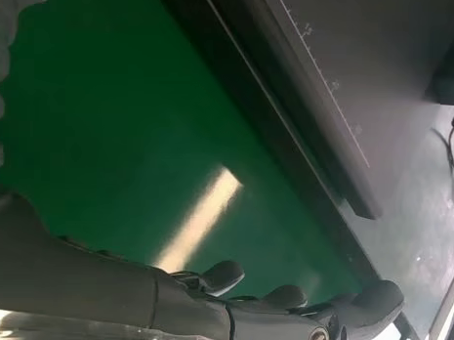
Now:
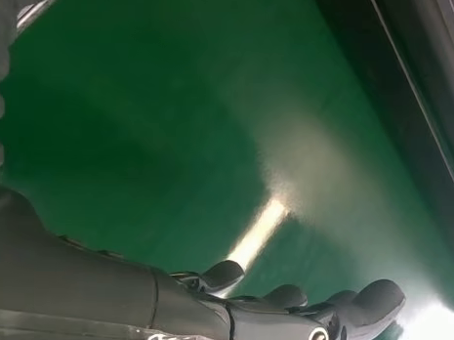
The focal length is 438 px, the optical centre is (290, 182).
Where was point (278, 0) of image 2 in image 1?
[127, 13]
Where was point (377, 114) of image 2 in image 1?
[247, 126]
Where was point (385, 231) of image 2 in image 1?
[266, 241]
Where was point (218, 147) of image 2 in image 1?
[66, 164]
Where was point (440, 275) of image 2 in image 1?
[330, 280]
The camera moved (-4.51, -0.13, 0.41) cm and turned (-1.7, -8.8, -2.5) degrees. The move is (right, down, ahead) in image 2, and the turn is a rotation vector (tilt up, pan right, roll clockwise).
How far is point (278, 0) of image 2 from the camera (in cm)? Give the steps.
Match in image 1: (127, 13)
Lens distortion: small
With the camera's turn undone = (127, 13) rotated by (1.7, 8.8, 2.5) degrees = (206, 0)
Disparity in x = 206 - 278 = -72 px
Pixels from centre = 206 - 290 = -84 px
Depth = (focal length * move right - pixels from centre * move ahead) / disparity = (438 * (-4.51) - (-84) * 0.41) / (-72) = (-1975.38 - (-34.44)) / (-72) = -1940.94 / (-72) = 27.0 cm
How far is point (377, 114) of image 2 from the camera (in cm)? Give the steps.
Match in image 1: (247, 126)
Lens distortion: small
With the camera's turn undone = (247, 126) rotated by (1.7, 8.8, 2.5) degrees = (317, 113)
Disparity in x = 317 - 377 = -60 px
Pixels from centre = 317 - 290 = 27 px
Depth = (focal length * move right - pixels from centre * move ahead) / disparity = (438 * (-4.51) - 27 * 0.41) / (-60) = (-1975.38 - 11.07) / (-60) = -1986.45 / (-60) = 33.1 cm
